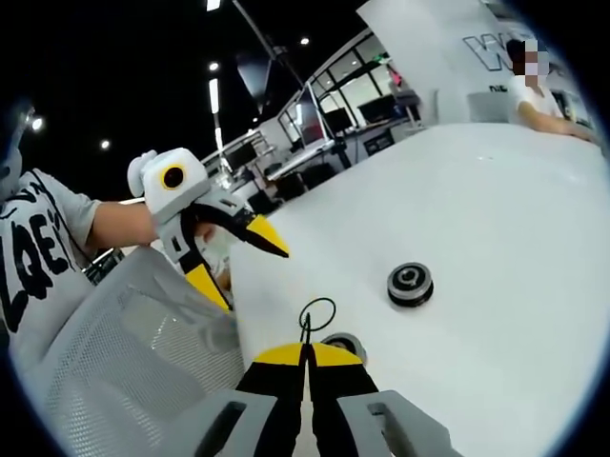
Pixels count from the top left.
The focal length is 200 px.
In this photo, does pixel [270, 405] lie less than 9 cm from the point the shot was taken from? Reply YES or NO. YES
distance from camera to pixel [422, 157]? No need to be exact. 45 cm
Please report the distance between the lens and pixel [312, 315]. No need to be exact. 20 cm
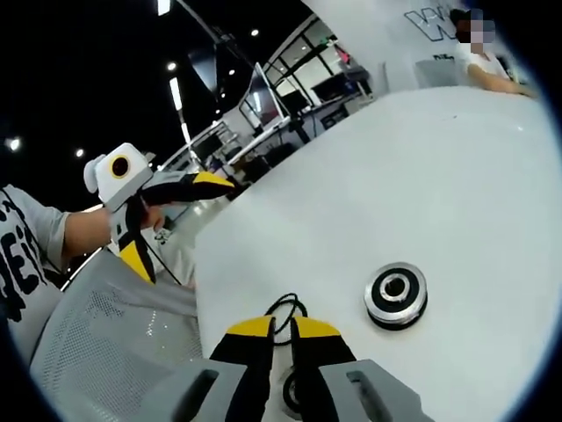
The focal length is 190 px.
In this photo, does pixel [216, 258] lie less than 10 cm from the point the shot was taken from? Reply YES or NO. NO
distance from camera to pixel [349, 134]? No need to be exact. 44 cm
Please report the distance between the lens and pixel [231, 318]. No need to be exact. 18 cm
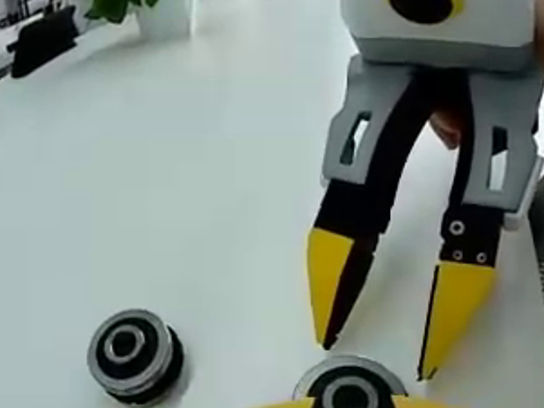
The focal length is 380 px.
In this photo, does the metal wheel near [349, 396] lie less than 7 cm from the point the shot was taken from? Reply YES or NO. NO
distance from camera to pixel [322, 94]? No need to be exact. 38 cm
Please report the distance between the lens and pixel [331, 91]. No need to be exact. 39 cm
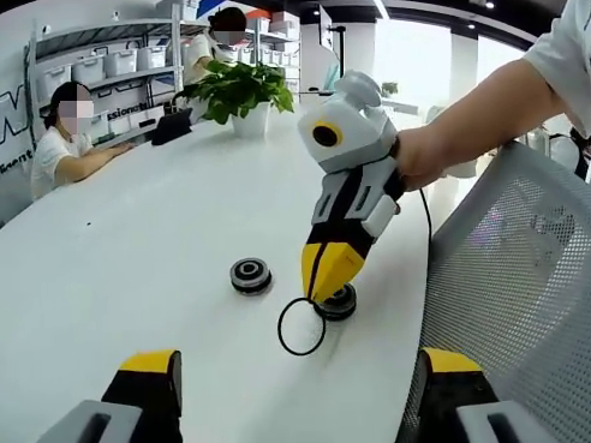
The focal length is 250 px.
In this photo, does pixel [221, 305] lie less than 30 cm from the point the shot was taken from? Reply YES or NO. YES
distance from camera to pixel [175, 205]? No need to be exact. 44 cm
Please report the distance between the lens and pixel [285, 251]. No need to be exact. 32 cm
